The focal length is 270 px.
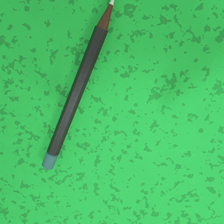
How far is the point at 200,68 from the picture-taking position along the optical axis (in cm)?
20.2

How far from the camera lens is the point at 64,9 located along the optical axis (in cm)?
19.2

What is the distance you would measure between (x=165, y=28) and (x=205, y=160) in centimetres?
11.1

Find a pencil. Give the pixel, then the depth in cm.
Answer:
[78,88], 19.9 cm

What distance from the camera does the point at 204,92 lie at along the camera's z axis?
20.8cm

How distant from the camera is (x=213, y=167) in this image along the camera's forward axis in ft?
0.738

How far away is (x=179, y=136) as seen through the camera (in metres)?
0.218

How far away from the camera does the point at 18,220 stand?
24.3cm

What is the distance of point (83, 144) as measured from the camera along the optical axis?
221 millimetres

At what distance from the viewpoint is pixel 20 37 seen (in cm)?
19.8

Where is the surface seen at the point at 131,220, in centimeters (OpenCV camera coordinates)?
(1.7, 9.7, 24.1)

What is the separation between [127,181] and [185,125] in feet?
0.225

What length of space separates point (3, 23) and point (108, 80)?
0.288 feet

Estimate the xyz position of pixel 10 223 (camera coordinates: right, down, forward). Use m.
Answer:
(-0.093, 0.102, 0.244)

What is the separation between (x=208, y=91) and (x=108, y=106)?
0.078 meters
